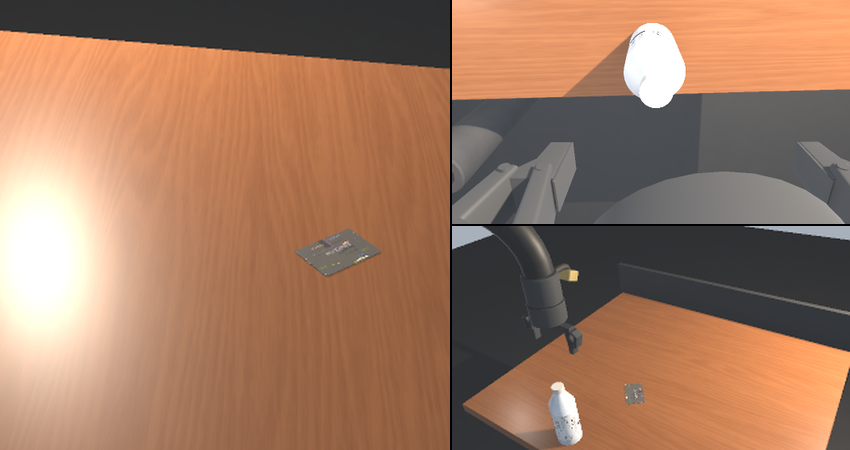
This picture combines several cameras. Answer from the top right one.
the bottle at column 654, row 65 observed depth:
26.9 cm
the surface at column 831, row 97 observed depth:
146.7 cm
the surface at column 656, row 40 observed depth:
29.8 cm
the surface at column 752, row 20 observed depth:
40.0 cm
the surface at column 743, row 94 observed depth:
145.1 cm
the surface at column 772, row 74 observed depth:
43.5 cm
